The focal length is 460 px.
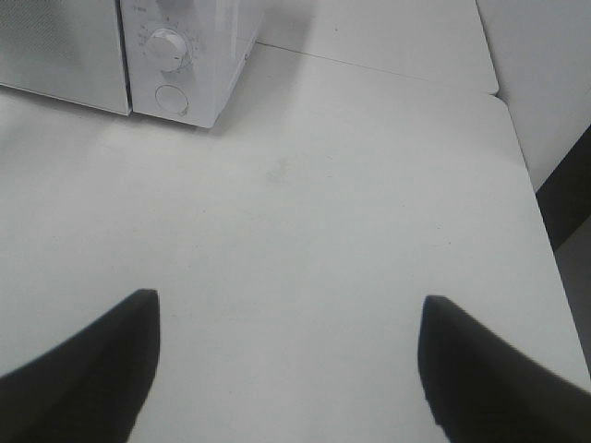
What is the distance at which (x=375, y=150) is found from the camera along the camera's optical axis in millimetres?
544

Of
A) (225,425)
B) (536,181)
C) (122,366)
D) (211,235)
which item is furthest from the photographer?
(536,181)

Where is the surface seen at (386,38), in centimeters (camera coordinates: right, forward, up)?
(14.2, 72.7, 26.0)

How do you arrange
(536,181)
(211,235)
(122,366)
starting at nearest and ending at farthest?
(122,366)
(211,235)
(536,181)

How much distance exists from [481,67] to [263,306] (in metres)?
0.524

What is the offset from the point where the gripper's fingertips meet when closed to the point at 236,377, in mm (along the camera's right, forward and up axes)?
(-45, 228, -99)

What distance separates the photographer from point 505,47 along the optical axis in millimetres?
711

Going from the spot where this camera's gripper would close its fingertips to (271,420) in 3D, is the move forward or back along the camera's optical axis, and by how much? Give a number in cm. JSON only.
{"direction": "forward", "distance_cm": 21.0}

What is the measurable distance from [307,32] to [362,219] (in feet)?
1.228

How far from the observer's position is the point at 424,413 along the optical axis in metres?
0.345

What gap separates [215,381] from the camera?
345 millimetres

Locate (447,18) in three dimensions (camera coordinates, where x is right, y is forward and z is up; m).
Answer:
(0.258, 0.792, 0.316)

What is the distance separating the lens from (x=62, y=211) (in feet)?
1.430

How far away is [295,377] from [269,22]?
1.819ft

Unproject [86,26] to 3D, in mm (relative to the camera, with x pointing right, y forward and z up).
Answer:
(-202, 450, 172)

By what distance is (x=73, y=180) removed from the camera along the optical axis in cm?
46.1

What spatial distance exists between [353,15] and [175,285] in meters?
0.567

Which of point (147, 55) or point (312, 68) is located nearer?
point (147, 55)

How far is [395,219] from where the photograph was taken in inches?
18.66

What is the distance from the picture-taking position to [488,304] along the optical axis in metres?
0.418

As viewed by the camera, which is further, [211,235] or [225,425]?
[211,235]

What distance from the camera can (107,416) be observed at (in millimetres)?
84

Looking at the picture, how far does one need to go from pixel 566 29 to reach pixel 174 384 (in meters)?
0.573

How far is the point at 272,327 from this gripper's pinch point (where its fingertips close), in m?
0.268

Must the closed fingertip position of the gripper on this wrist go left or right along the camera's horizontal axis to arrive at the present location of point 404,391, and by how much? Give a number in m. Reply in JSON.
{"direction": "right", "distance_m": 0.082}

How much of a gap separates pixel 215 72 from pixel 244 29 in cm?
11.8
